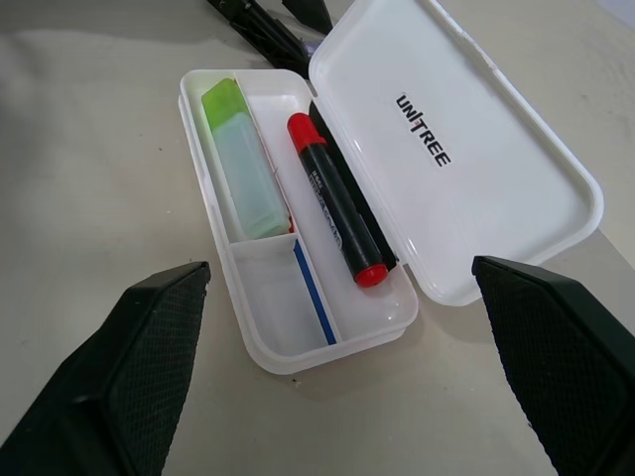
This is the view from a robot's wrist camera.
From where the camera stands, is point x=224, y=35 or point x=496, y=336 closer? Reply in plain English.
Comparing point x=224, y=35 with point x=496, y=336, the nearer to the camera is point x=496, y=336.
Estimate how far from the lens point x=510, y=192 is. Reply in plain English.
In this image, the depth of point x=510, y=192 is roughly 17.9 centimetres.
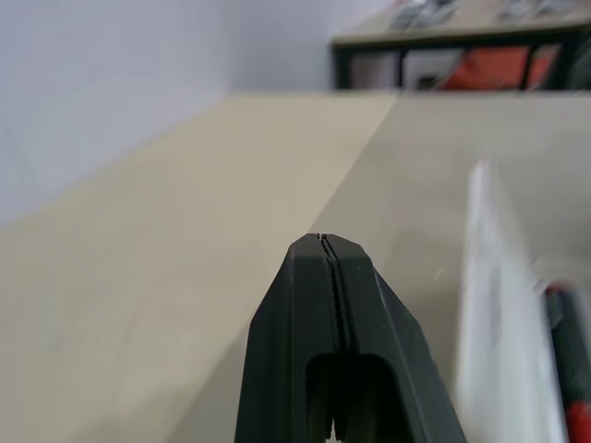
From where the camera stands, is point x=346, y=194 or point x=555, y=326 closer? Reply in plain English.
Comparing point x=346, y=194 with point x=555, y=326, the nearer to the camera is point x=555, y=326.
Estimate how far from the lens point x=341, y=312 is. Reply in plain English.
In this image, the depth of point x=341, y=312 is roughly 6.4 centimetres.
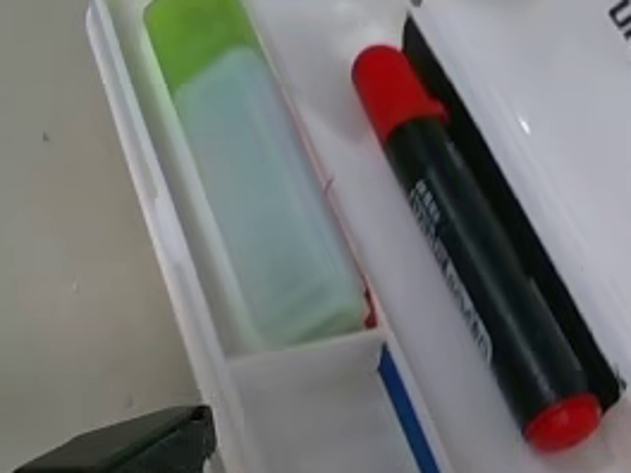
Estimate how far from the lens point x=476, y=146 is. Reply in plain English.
In this image, the depth of point x=476, y=146 is roughly 23.3 centimetres.
